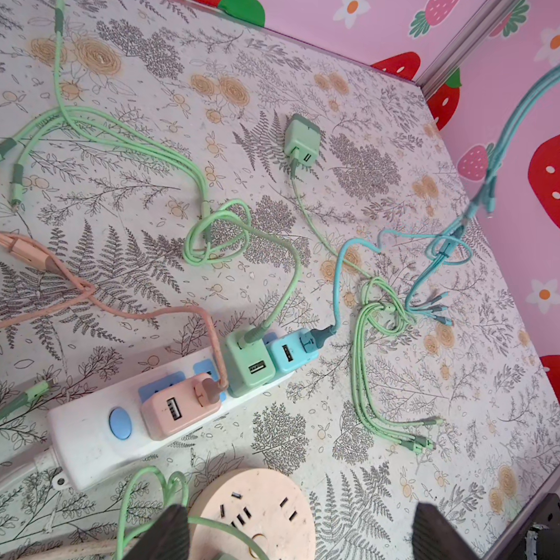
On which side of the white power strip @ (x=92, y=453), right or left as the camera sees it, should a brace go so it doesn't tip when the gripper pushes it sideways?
left
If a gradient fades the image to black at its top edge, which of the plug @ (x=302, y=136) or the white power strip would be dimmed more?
the plug
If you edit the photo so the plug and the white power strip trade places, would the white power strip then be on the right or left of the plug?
right
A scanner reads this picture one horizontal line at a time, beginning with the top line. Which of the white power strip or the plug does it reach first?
the plug
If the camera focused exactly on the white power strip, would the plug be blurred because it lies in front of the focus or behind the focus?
behind the focus
